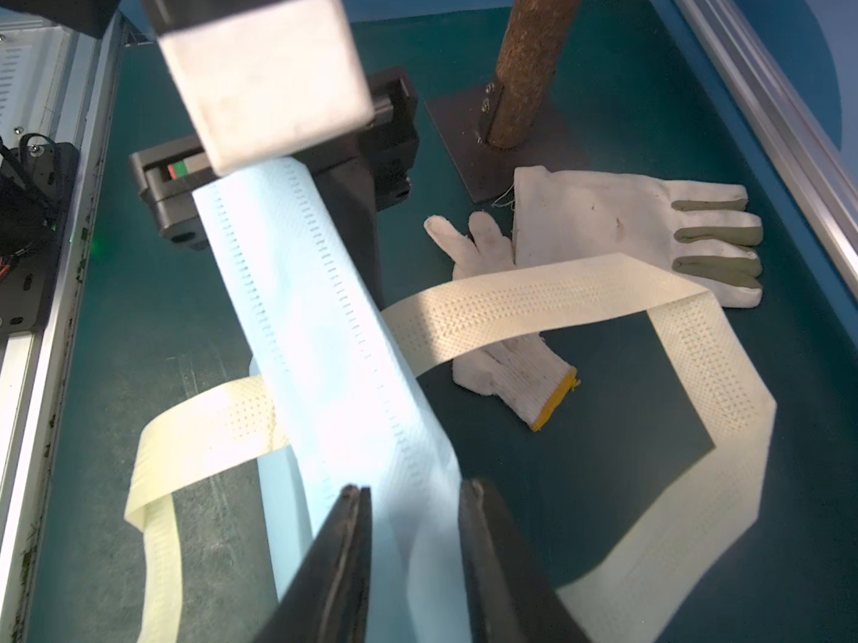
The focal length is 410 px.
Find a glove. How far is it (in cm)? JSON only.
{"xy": [679, 224], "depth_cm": 42.5}
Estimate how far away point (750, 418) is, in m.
0.146
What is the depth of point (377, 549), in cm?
9.4
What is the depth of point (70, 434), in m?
0.342
